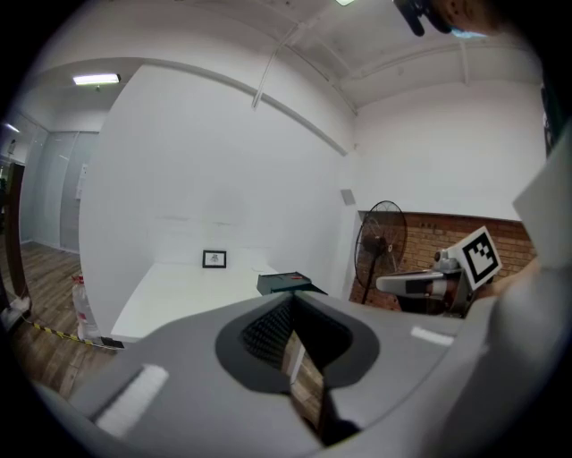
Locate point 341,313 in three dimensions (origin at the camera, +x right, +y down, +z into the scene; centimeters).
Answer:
(3.0, 4.7, 6.4)

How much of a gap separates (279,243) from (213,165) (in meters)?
0.747

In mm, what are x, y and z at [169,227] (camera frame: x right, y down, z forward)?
(-687, -1, 636)

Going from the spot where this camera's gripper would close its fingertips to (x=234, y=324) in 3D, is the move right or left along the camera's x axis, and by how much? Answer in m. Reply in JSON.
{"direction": "left", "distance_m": 0.033}

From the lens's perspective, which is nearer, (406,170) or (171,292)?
(171,292)

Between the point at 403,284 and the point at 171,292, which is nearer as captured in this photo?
the point at 403,284

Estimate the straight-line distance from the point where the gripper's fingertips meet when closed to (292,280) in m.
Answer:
0.578

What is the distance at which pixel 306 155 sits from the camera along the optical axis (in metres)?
1.184

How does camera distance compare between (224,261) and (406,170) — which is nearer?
(224,261)

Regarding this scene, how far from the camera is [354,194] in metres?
1.485

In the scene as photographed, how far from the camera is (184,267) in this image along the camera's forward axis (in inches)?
26.29

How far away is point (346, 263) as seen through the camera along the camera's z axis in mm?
1511

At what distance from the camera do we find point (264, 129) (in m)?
0.917

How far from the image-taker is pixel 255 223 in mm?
957

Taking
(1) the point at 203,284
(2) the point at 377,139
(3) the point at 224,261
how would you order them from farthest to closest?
(2) the point at 377,139 > (3) the point at 224,261 > (1) the point at 203,284

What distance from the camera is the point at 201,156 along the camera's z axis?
69.8cm

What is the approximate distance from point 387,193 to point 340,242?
2.614 feet

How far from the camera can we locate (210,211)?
0.772m

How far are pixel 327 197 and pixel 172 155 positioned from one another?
1377 millimetres

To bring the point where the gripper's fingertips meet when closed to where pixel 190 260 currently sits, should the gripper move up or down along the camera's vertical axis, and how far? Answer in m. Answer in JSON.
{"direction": "down", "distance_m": 0.151}

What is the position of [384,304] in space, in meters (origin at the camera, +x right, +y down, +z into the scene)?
(1.080, 0.855, 1.188)

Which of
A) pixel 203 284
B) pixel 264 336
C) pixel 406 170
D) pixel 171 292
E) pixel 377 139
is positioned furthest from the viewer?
pixel 377 139

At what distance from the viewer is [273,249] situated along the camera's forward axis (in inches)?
41.89

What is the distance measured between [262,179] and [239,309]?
99.0 cm

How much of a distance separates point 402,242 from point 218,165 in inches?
60.92

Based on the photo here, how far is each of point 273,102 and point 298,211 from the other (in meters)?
0.990

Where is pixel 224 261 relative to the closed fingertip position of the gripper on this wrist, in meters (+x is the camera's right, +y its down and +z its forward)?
(-0.416, 0.167, 0.707)
